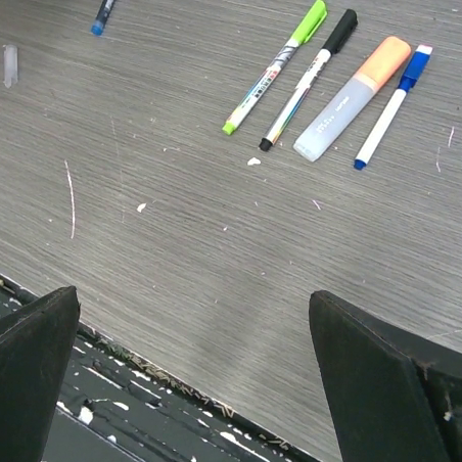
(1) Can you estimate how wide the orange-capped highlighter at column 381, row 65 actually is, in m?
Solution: 0.022 m
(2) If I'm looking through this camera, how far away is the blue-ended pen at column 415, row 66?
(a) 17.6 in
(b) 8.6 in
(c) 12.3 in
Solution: c
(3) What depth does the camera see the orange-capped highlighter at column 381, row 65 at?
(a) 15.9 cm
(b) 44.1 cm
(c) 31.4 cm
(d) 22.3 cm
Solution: c
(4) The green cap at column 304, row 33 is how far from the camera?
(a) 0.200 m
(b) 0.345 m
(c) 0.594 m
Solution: b
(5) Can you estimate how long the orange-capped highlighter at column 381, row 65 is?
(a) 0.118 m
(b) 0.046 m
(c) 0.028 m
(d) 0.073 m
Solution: a
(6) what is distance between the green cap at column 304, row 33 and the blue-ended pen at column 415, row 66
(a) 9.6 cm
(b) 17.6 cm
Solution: a
